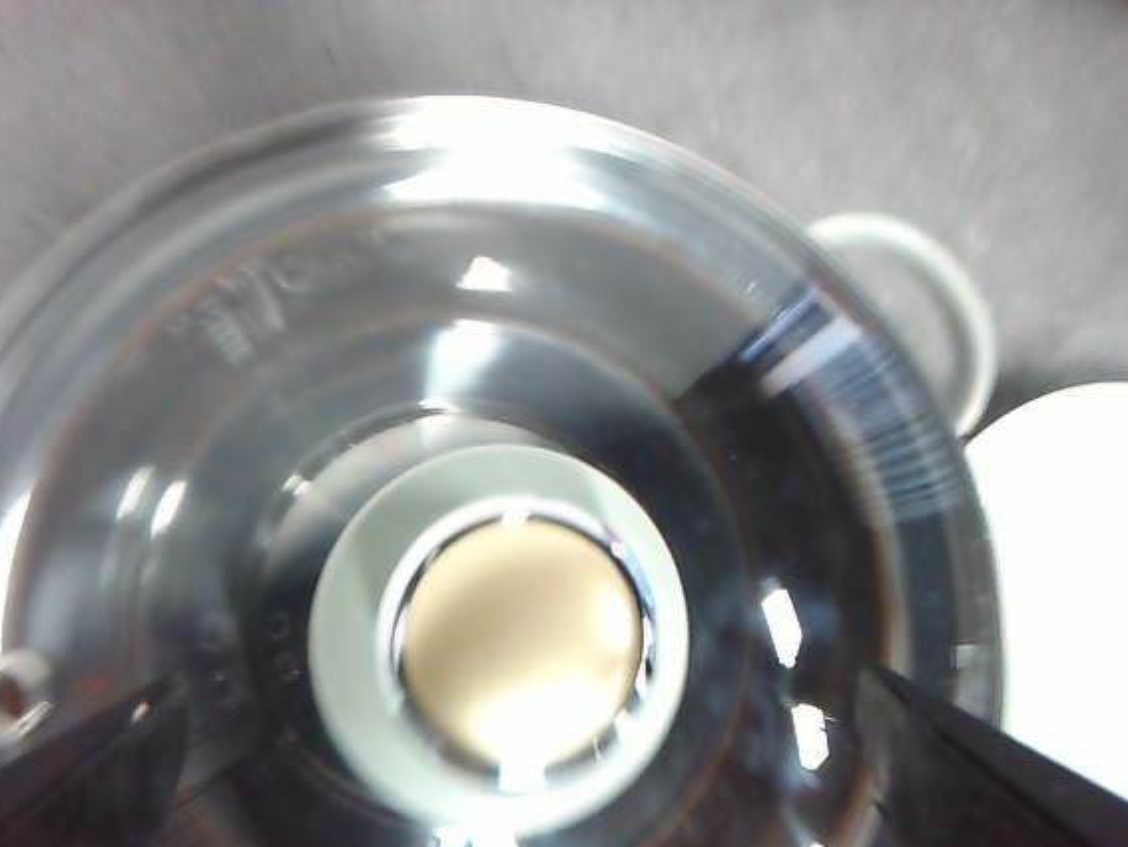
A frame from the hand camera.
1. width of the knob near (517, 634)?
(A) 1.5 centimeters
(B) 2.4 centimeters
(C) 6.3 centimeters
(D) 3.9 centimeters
D
